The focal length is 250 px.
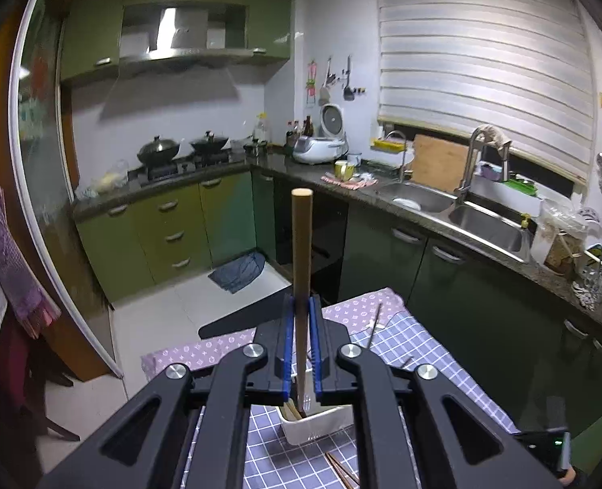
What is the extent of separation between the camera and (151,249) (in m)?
1.43

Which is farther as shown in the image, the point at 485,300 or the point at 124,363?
the point at 124,363

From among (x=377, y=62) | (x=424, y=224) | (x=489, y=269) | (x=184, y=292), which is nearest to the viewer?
(x=489, y=269)

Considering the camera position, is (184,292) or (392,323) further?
(184,292)

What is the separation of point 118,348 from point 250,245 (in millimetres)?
1307

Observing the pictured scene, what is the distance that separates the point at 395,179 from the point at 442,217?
1.692ft

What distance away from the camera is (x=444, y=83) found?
1004mm

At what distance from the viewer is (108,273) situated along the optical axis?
4.183ft

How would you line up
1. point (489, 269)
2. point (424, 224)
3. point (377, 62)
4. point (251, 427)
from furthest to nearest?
point (377, 62) → point (424, 224) → point (489, 269) → point (251, 427)

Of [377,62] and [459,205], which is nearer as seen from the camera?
[459,205]

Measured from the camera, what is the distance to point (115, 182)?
128.4 cm

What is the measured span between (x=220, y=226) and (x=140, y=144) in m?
0.95

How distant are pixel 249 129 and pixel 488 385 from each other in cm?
252.7

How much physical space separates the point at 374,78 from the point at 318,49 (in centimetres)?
57.6

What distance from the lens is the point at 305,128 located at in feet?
5.86

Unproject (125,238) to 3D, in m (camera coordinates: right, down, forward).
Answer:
(-1.110, -0.034, 1.279)

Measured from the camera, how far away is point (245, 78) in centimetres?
182.9

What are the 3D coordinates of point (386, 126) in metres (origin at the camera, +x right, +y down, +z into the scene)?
(0.571, -0.787, 1.440)

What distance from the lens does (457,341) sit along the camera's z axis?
81.8 centimetres

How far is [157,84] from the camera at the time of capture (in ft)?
4.50

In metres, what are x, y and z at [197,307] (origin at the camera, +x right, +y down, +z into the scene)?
(-0.705, 0.429, 1.537)

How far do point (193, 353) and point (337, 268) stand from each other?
0.97m

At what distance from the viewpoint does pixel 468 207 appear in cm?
99.0
